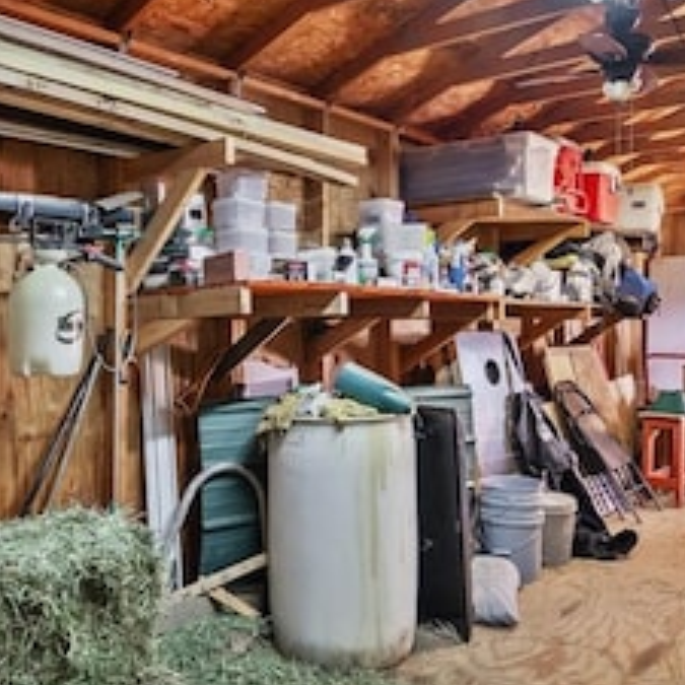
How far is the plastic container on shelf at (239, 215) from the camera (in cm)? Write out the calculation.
Endpoints: (211, 214), (267, 214)
Actual size ≈ 22.2 cm
Apparent size = 267 - 211 = 56 px
Focal length ≈ 770 px
Depth = focal length × actual size / apparent size = 770 × 22.2 / 56 = 305.2 cm
